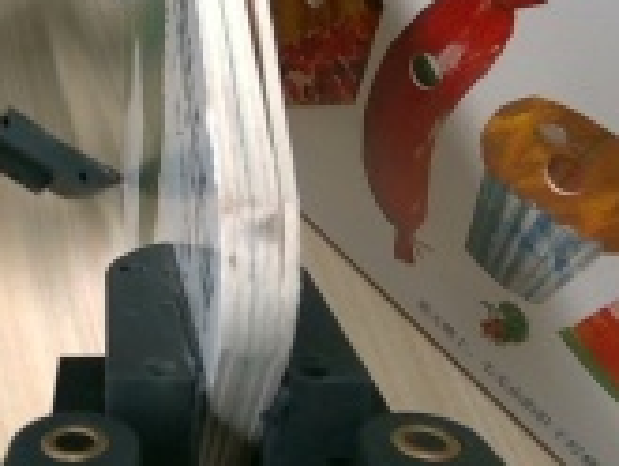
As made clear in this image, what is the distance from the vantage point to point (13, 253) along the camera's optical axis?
0.834 feet

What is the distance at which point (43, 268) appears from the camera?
0.819ft

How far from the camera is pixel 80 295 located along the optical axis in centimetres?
24.4

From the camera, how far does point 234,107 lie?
7.7 cm

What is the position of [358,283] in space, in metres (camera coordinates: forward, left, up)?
(0.239, -0.013, -0.014)

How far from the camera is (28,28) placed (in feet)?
0.95

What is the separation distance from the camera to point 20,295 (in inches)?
9.75

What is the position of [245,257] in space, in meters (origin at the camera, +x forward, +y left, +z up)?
(0.075, 0.006, -0.002)

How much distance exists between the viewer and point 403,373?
224mm

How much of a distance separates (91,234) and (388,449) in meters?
0.20

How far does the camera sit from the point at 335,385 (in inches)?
3.09

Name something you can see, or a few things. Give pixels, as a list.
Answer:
- book (538, 92)

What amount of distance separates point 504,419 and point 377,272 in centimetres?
4.9
